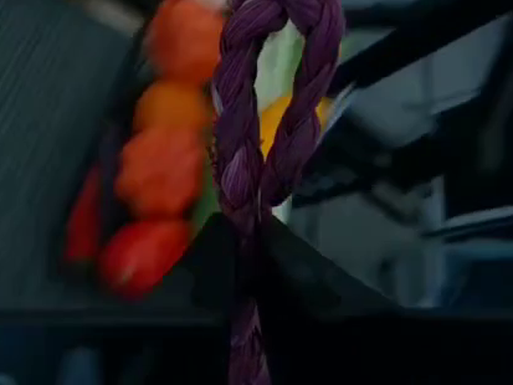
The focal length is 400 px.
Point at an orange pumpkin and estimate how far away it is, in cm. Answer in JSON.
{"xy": [184, 31], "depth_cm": 36.1}
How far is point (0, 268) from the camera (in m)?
0.334
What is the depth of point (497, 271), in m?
1.332
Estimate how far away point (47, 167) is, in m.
0.382
